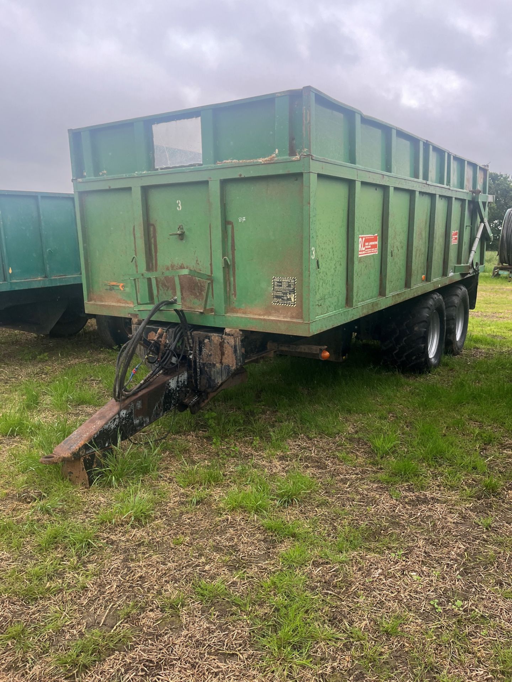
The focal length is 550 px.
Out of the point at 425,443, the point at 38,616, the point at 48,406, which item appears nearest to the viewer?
the point at 38,616

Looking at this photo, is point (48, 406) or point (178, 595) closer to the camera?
point (178, 595)

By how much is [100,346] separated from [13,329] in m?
1.31

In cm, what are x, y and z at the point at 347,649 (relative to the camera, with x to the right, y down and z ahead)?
(38, 127, 226)

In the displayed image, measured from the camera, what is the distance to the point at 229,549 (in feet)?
9.64

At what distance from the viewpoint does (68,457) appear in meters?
3.38

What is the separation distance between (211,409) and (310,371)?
1490 millimetres

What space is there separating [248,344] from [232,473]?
0.96m

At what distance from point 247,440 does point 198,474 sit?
2.47ft

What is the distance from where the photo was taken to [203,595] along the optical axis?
2576 millimetres

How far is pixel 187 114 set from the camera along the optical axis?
3945 mm

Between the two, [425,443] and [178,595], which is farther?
[425,443]

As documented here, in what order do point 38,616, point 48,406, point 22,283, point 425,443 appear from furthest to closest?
point 22,283
point 48,406
point 425,443
point 38,616

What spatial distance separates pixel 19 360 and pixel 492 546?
6.12 metres

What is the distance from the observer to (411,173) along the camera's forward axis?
5.48m

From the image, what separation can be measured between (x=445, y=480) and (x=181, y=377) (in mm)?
1995

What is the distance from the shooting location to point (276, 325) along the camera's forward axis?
379 cm

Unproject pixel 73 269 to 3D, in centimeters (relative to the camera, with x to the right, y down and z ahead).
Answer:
(-246, -96, 738)

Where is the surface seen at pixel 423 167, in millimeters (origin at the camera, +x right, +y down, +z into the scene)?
(1744, -1814, 5730)

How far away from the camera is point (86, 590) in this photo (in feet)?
8.60

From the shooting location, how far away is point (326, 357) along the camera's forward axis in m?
4.56

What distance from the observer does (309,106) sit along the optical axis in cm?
345

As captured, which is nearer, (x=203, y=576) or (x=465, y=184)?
(x=203, y=576)
